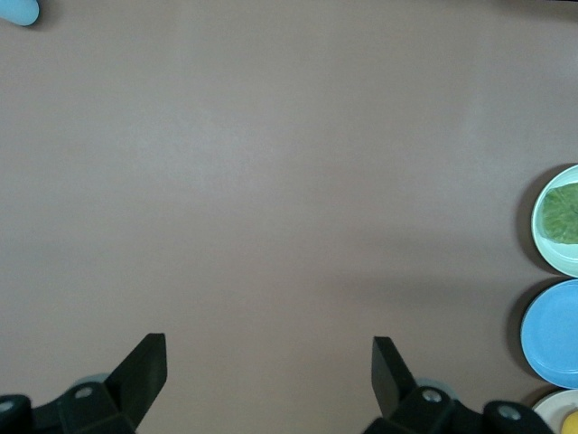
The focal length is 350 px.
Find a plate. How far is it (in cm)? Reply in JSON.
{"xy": [548, 336], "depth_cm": 61.9}
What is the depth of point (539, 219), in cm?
60.6
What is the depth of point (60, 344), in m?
0.67
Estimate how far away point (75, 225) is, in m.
0.65
